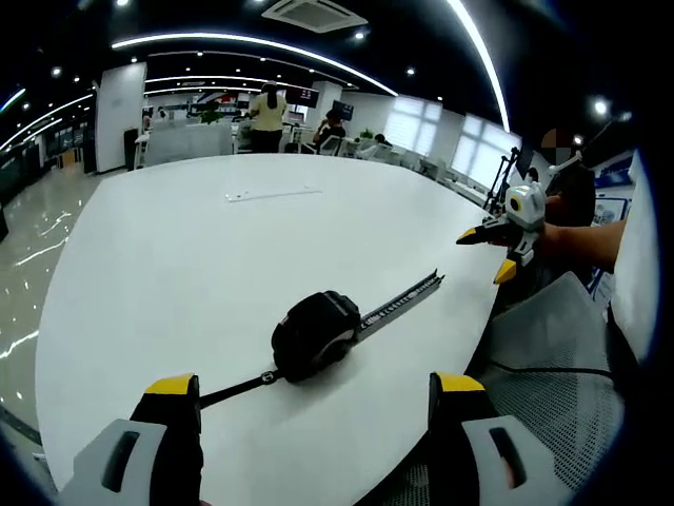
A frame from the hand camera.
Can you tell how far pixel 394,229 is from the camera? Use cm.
~56.4 centimeters.
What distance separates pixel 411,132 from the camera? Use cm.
~481.0 centimeters.
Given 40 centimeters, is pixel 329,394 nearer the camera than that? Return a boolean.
True
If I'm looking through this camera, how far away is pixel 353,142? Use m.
~3.739 meters.
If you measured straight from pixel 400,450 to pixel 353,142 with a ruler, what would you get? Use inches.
~173.3 inches.
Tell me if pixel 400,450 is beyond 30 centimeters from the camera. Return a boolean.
False
